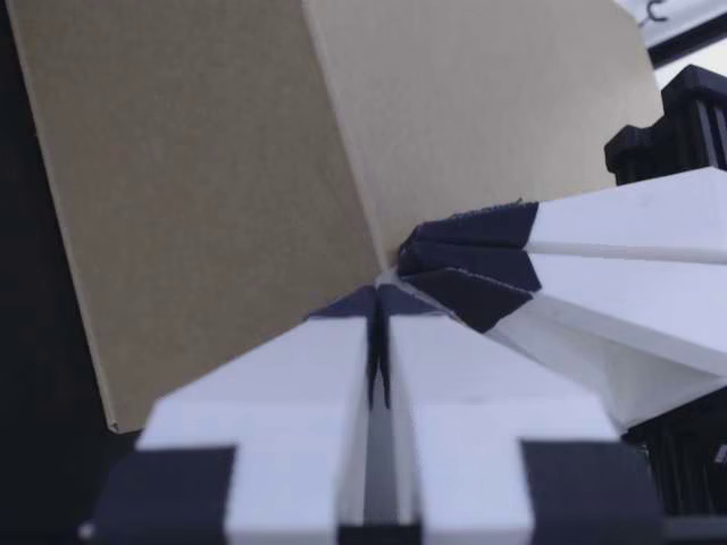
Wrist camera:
Input: Between the spot at pixel (x=458, y=236) and the spot at pixel (x=671, y=53), what's closest to the camera?
Output: the spot at pixel (x=458, y=236)
Input: what is distance between the spot at pixel (x=671, y=53) and the spot at pixel (x=458, y=236)
Output: 58.7 cm
